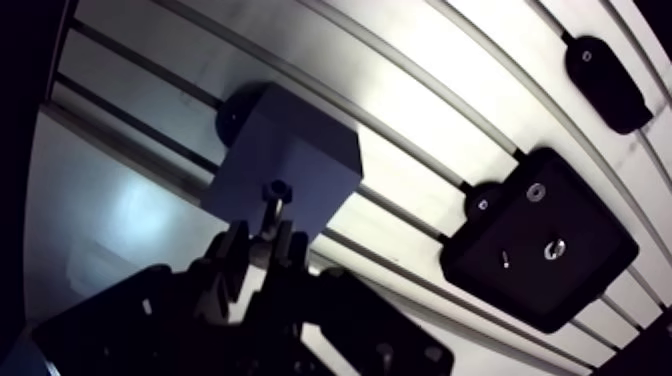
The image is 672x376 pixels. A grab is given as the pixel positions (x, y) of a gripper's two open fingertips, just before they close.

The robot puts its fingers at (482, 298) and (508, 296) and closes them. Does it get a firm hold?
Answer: No

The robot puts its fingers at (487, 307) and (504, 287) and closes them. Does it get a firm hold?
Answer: Yes

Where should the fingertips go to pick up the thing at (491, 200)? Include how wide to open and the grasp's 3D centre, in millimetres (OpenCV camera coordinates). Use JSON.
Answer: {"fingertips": [[584, 210], [605, 187]], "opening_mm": 30, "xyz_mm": [249, 1, 301]}

